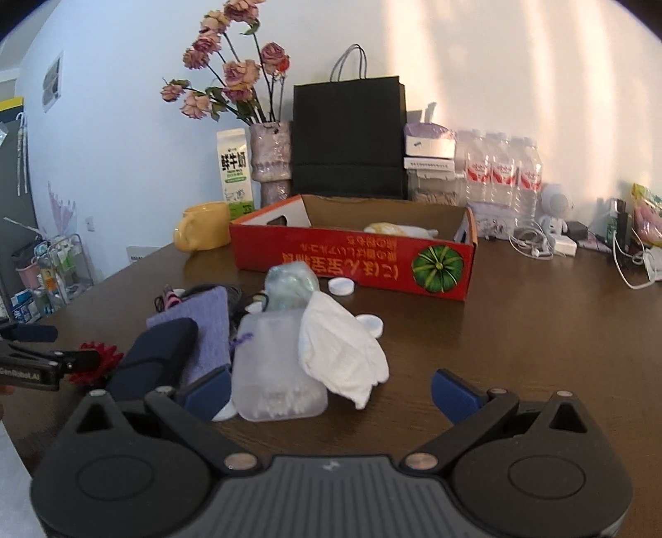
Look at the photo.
(1) Pixel (x=222, y=419): less than 41 centimeters from camera? (yes/no)
Solution: Yes.
(2) So how far away from us is pixel (x=389, y=163) in this picture? [centimetres] A rough figure will do. Digits only.
Solution: 59
(3) which is deeper pixel (x=566, y=425) or pixel (x=362, y=444)
Solution: pixel (x=362, y=444)
(4) whether pixel (x=518, y=183) is farther from the viewer than pixel (x=137, y=153)
(yes/no)
Solution: No.
